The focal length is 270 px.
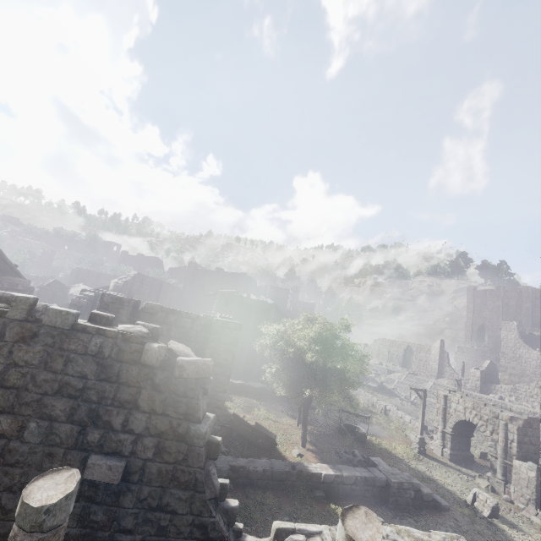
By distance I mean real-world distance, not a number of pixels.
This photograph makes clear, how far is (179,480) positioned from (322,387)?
11.2 m

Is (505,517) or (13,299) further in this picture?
(505,517)

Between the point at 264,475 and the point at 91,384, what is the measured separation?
10.0 metres

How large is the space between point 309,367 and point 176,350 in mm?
13926

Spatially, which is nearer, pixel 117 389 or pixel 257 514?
pixel 117 389

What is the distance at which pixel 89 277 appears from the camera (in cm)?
4769

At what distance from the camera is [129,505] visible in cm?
508

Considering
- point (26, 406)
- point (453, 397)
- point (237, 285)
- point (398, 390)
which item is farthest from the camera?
point (237, 285)

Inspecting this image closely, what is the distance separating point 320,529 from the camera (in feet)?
20.0

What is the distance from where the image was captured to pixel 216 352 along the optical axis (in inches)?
465

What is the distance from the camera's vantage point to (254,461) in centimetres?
1240

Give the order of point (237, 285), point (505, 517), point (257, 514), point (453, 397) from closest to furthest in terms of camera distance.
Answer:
point (257, 514)
point (505, 517)
point (453, 397)
point (237, 285)

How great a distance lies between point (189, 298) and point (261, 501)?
38884mm

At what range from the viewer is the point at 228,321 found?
39.7 ft

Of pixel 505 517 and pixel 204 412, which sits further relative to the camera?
pixel 505 517

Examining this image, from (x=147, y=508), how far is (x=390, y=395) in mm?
39704

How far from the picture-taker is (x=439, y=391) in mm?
23000

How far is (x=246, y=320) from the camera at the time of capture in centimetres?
3416

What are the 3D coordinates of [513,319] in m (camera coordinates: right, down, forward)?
(45.93, 9.19, 51.12)

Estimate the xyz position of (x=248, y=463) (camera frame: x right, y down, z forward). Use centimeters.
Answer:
(-99, 851, 1192)

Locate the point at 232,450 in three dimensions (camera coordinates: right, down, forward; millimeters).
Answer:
(-1983, 9468, 14258)

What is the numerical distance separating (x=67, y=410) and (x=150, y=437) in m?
1.64

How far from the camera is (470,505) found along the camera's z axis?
14.8m
